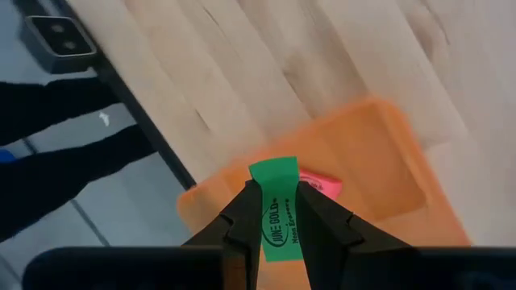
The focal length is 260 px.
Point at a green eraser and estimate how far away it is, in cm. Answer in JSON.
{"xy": [277, 205], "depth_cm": 9.9}
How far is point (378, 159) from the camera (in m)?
0.20
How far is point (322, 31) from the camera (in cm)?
19.1
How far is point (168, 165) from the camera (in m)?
0.29
